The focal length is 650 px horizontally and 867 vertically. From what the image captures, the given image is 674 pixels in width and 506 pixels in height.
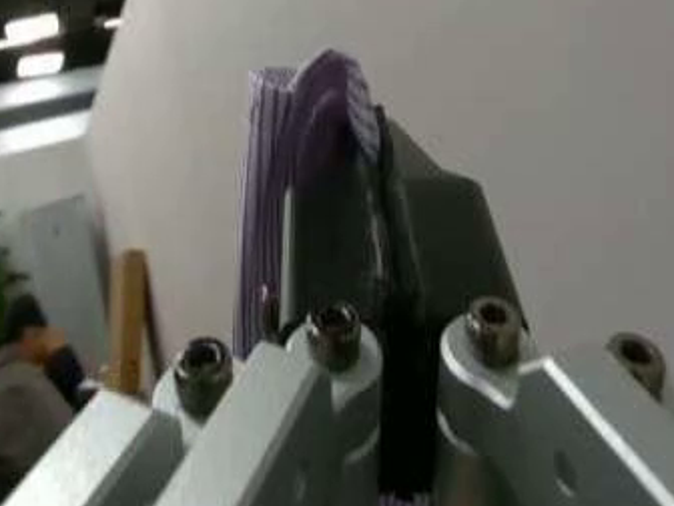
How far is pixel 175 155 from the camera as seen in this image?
2.558 metres

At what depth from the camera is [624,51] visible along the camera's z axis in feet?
2.494

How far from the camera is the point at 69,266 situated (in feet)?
14.735

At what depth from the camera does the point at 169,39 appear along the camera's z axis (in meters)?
2.366

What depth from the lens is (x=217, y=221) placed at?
223.6 centimetres

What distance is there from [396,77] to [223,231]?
1149 millimetres

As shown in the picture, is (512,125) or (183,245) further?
(183,245)

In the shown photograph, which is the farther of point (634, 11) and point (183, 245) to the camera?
point (183, 245)

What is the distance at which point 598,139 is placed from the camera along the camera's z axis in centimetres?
81.2

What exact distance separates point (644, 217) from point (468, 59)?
1.089ft

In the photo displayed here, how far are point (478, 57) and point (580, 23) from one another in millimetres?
189

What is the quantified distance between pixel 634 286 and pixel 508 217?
21.0cm

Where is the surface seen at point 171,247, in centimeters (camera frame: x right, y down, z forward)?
(-74.2, -2.0, 289.4)

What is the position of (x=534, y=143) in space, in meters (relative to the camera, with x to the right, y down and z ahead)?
(0.272, -0.115, 0.904)

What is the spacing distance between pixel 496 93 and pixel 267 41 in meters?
0.811

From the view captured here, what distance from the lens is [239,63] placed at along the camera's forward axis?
1797 mm

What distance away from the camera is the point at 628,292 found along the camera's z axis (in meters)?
0.812

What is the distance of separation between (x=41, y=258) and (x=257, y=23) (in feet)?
11.111

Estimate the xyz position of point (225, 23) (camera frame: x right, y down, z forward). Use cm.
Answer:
(-32.5, -50.3, 185.1)

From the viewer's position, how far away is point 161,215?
9.671 ft
